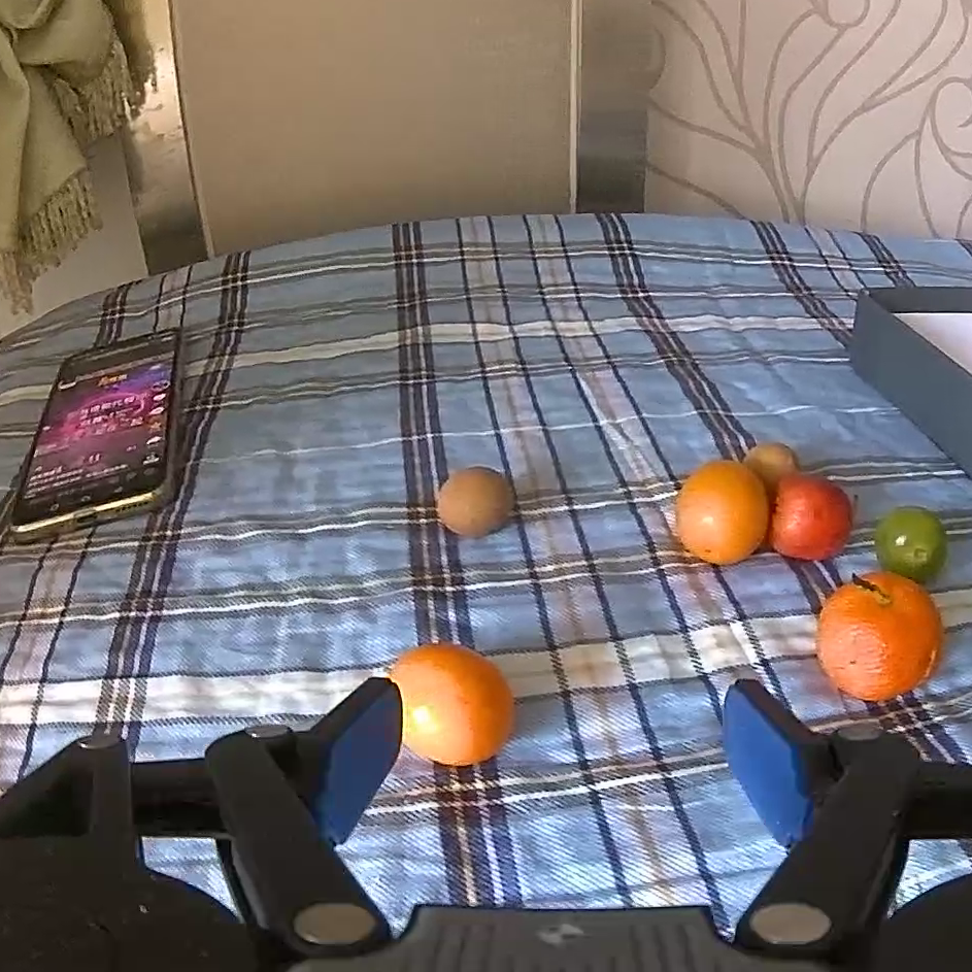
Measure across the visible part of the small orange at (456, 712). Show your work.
True span ~ 3.2 cm
Edge pixels: (442, 643), (467, 764)
Span in pixels = sqrt((467 - 442)**2 + (764 - 643)**2) = 124 px
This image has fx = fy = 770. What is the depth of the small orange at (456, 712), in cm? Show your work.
Depth = focal length * true span / span in pixels = 770 * 3.2 / 124 = 19.9 cm
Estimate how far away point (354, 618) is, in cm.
23.8
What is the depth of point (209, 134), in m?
0.47
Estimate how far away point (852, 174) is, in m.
0.61
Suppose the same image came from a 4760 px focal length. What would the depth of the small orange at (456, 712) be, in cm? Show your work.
Depth = focal length * true span / span in pixels = 4760 * 3.2 / 124 = 122.8 cm
